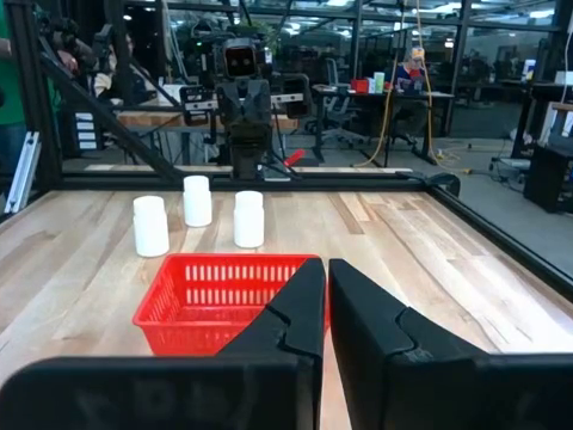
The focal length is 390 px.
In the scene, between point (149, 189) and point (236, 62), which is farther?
point (149, 189)

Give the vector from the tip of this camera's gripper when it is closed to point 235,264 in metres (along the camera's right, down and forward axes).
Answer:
(-0.063, 0.030, 0.273)

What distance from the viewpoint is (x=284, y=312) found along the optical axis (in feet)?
0.239

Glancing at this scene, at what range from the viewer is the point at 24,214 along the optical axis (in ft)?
2.011

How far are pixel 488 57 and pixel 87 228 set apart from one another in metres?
4.744

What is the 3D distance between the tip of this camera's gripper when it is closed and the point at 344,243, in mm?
443

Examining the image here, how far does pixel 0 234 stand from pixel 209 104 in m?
0.339

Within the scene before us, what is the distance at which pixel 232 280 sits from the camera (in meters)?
0.387

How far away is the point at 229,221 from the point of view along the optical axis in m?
0.608

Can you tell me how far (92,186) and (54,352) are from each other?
1.510 ft

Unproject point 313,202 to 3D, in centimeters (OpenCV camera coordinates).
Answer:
(4.8, -2.3, 69.5)

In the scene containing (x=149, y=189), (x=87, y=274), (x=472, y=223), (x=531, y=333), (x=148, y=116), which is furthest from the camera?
(x=148, y=116)

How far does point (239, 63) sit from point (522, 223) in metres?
2.777

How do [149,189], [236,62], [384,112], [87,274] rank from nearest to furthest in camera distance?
1. [87,274]
2. [236,62]
3. [149,189]
4. [384,112]

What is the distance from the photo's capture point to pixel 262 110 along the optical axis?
54.9 cm

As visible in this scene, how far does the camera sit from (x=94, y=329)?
1.193 ft

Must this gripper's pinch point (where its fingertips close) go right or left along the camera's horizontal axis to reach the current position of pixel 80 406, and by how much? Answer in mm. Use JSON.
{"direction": "left", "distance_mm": 32}

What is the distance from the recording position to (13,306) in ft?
1.283

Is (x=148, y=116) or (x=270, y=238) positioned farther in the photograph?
(x=148, y=116)

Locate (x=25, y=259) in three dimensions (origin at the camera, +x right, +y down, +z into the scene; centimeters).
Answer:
(-31.6, 5.4, 47.8)

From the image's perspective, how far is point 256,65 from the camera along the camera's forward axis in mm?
543

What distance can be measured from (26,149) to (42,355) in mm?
471

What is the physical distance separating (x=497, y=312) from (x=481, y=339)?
57 mm

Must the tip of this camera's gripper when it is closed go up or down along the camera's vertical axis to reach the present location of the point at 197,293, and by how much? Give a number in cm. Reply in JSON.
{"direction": "down", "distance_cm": 5.9}

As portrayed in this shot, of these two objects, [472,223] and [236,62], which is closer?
[236,62]

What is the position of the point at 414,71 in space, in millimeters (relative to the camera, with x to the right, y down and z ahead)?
(1292, -1448, 3871)

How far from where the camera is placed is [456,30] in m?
4.122
